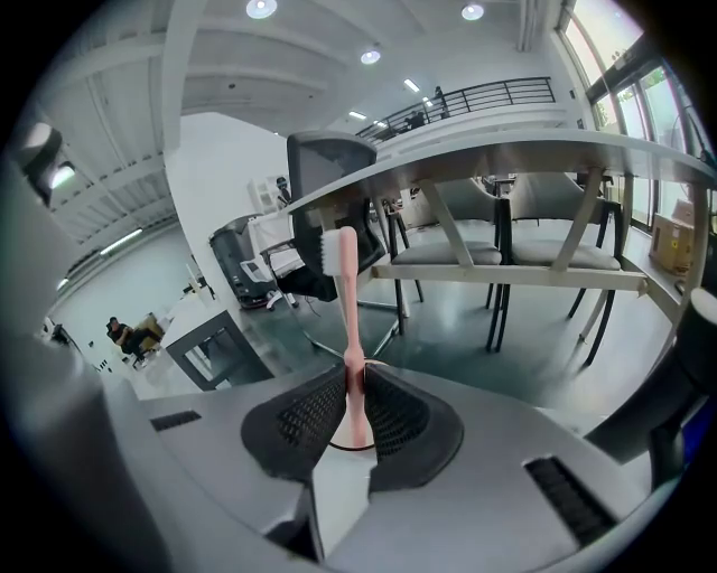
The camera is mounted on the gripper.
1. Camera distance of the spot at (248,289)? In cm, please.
About 177.2 centimeters.
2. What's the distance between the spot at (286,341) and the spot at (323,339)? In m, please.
About 0.304 meters.
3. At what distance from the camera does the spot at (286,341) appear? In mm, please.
About 1115 millimeters.
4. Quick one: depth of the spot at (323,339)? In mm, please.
About 1042 millimeters.
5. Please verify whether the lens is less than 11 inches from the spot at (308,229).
No.
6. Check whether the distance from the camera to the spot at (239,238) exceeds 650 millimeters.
Yes.
